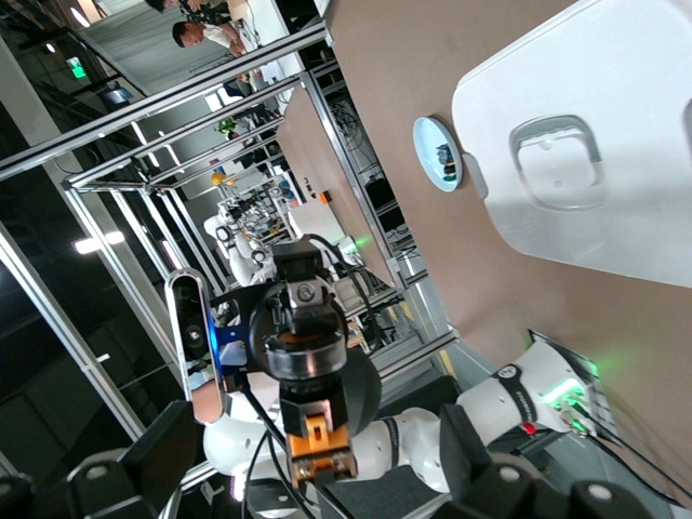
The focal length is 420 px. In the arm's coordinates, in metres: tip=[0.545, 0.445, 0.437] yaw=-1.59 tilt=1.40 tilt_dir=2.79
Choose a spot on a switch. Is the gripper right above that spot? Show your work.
Switch: pixel (321, 430)
Going straight down, the gripper lands: right of the image
Offset right in the image ≈ 0.010 m, ignoring height (the point only appears left of the landing spot because of the viewpoint)
Offset up in the image ≈ -0.040 m
Image right, in the arm's axes = (cos(yaw), sin(yaw)) = (cos(-1.59), sin(-1.59)) = (-0.019, -1.000)
Image up, in the arm's axes = (-sin(yaw), cos(yaw)) = (1.000, -0.019)
Move = offset right × image right + offset up × image up = 0.010 × (-0.019, -1.000) + (-0.040) × (1.000, -0.019) = (-0.040, -0.009) m
Target = tip + move = (0.545, 0.445) + (-0.040, -0.009) = (0.505, 0.436) m
Distance to move = √((-0.040)² + (-0.009)²) = 0.041 m
Lined up (within 0.02 m)? 0.041 ≥ 0.02, so no
